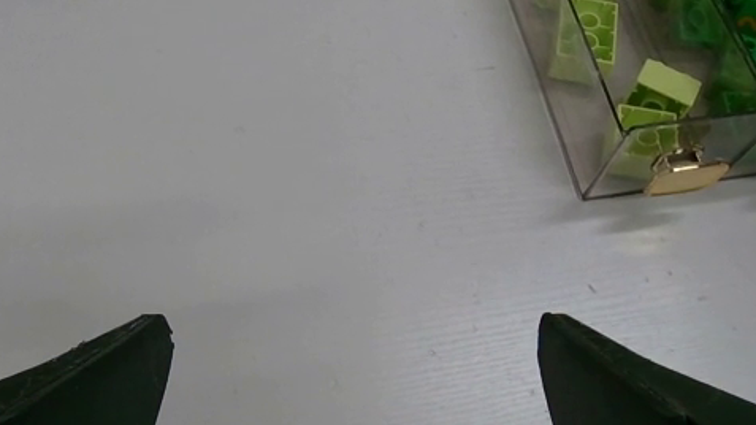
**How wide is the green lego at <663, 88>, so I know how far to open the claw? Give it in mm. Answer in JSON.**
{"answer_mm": 31}

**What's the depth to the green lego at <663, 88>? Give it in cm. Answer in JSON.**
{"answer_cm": 33.0}

